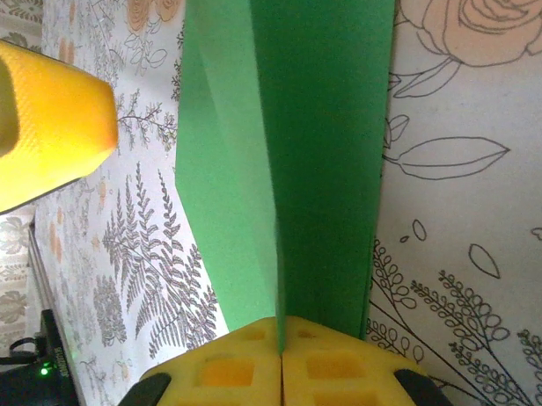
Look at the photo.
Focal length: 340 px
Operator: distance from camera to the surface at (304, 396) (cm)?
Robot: 5.6
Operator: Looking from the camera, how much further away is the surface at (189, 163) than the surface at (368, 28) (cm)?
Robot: 6.7
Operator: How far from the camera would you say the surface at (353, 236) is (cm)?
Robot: 8.6
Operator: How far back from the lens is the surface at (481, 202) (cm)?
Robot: 6.2
